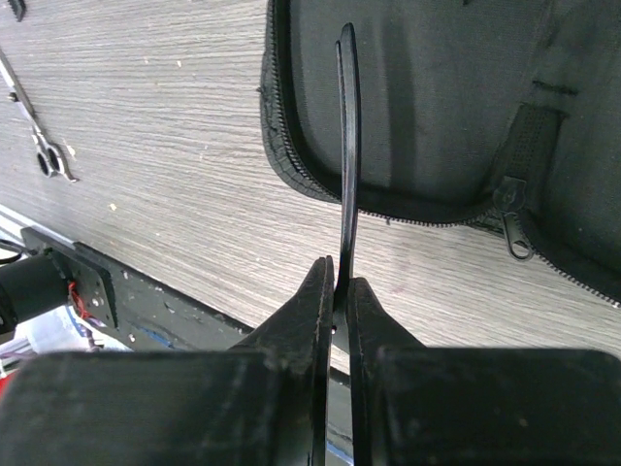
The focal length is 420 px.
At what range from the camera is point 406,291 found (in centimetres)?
20.0

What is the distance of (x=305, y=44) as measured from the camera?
141 millimetres

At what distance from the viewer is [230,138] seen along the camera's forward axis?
24.7 centimetres

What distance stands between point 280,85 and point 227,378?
0.413 feet

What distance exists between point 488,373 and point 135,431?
0.03 metres

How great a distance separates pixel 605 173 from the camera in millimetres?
120

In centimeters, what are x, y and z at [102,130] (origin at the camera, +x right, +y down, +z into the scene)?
(-16.1, -8.0, 34.4)

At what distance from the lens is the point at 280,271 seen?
258 mm

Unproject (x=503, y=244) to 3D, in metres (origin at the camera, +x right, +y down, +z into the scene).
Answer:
(0.076, 0.004, 0.159)

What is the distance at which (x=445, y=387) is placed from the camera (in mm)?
31

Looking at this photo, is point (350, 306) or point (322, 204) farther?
point (322, 204)

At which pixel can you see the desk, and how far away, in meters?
(152, 204), 0.332 meters

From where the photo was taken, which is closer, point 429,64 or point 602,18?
point 602,18

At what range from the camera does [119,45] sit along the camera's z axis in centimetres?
28.7

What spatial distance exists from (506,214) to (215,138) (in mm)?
175

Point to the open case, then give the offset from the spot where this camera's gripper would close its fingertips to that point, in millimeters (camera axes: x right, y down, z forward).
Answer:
[540, 116], offset (63, -55, -20)

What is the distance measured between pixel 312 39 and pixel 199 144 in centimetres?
14.6

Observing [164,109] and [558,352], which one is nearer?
[558,352]

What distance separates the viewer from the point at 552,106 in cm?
12.7
